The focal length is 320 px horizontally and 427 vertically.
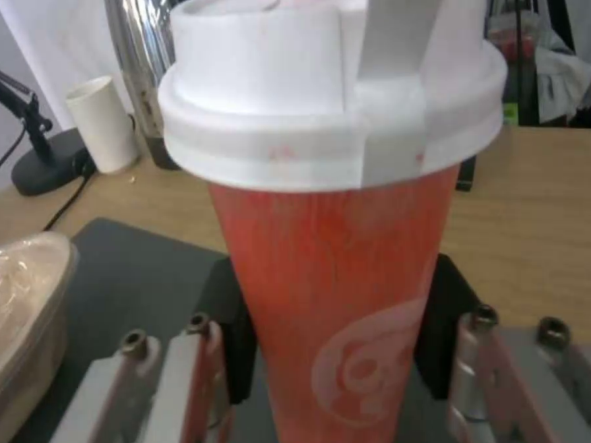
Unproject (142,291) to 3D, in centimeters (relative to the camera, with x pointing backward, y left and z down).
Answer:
(-32.4, 15.4, 5.3)

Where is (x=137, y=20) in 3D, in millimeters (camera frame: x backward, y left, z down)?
(-392, 193, -185)

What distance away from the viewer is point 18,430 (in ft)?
0.799

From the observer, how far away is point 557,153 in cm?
34.3

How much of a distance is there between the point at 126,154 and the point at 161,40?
0.160 meters

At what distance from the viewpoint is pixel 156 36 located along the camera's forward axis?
40.0 cm

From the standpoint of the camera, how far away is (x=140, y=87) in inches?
17.03

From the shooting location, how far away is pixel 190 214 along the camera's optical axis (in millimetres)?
396

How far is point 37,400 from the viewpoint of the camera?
250 mm

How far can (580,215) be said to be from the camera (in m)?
0.281

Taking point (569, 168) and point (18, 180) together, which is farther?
point (18, 180)

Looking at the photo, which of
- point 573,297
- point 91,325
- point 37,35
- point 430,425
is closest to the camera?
point 430,425

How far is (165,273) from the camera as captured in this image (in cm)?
33.4

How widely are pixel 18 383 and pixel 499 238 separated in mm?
386

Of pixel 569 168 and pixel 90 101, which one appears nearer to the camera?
pixel 569 168

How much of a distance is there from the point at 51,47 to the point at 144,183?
1.594ft

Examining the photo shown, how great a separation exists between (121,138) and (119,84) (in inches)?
10.17

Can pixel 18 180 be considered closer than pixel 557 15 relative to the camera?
Yes

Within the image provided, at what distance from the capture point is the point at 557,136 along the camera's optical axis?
0.362 metres

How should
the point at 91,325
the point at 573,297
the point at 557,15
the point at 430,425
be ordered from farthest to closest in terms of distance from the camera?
the point at 557,15 → the point at 91,325 → the point at 573,297 → the point at 430,425

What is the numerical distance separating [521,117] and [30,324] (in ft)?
3.034

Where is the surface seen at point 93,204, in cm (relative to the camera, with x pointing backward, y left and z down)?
(-45.8, 28.8, -1.9)

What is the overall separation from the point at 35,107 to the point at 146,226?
302 millimetres
